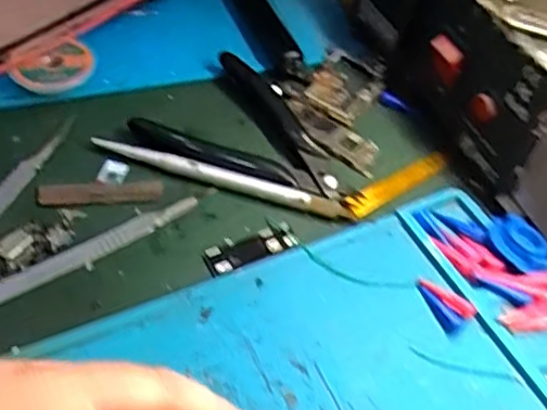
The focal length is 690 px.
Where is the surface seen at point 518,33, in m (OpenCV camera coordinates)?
(0.107, -0.075, 0.297)

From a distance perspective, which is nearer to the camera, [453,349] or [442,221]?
[453,349]

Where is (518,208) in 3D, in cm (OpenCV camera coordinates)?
(12.2, 0.2, 33.9)

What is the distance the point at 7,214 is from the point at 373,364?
0.573ft

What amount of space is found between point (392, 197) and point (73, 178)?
157 mm

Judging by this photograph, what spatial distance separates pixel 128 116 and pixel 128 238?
3.05 inches

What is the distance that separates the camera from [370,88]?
39.1 centimetres

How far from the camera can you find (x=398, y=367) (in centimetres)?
28.4

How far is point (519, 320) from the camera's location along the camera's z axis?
295mm

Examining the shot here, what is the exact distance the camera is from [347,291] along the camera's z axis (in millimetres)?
305

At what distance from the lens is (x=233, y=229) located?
324mm

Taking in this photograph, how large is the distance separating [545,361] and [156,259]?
173mm

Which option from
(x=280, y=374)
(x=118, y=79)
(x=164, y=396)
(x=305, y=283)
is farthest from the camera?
(x=118, y=79)

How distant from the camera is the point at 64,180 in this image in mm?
335

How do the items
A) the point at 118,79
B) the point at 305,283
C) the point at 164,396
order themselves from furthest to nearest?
the point at 118,79, the point at 305,283, the point at 164,396

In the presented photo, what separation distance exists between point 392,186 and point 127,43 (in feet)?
0.557

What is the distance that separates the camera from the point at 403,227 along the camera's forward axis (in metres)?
0.332

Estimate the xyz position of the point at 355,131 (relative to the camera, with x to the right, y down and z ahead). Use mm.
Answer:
(44, -40, 370)

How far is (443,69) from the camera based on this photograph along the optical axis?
1.125ft

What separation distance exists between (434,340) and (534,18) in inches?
5.89

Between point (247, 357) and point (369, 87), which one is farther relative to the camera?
point (369, 87)

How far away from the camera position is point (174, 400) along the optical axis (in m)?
0.212

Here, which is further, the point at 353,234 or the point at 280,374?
the point at 353,234
